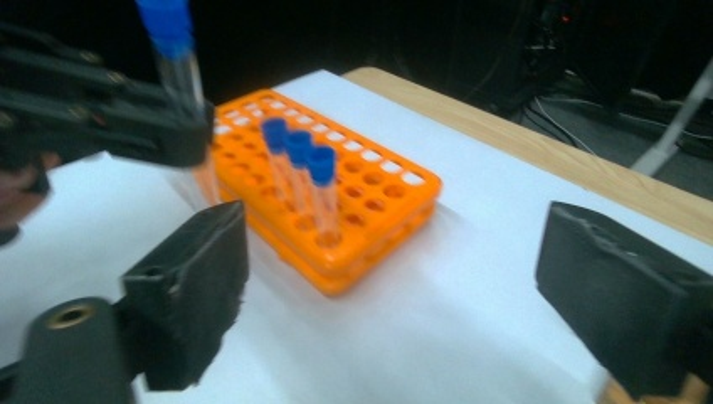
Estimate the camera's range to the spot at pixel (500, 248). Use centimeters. 29.5 centimeters
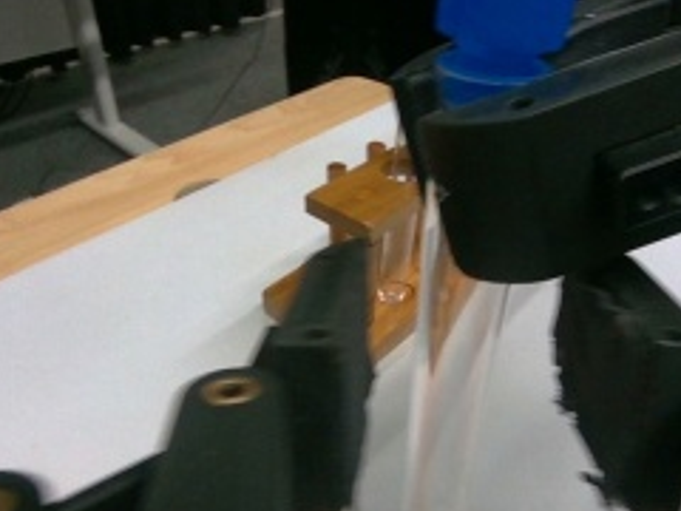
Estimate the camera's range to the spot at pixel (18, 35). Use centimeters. 158.4 centimeters
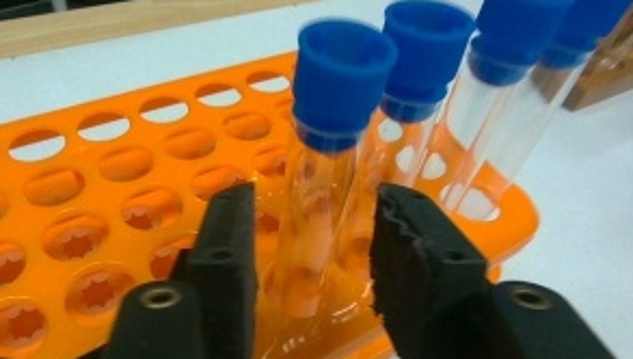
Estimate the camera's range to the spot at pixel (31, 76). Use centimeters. 25.7 centimeters
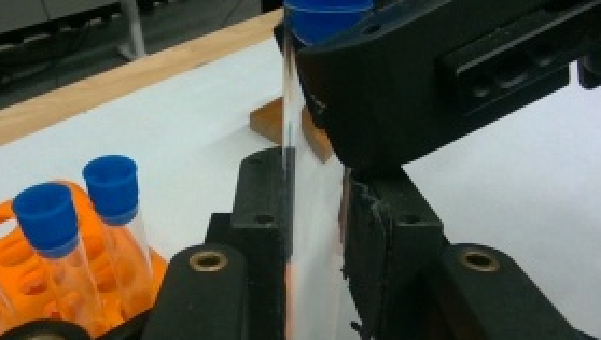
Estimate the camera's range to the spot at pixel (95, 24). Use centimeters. 212.8 centimeters
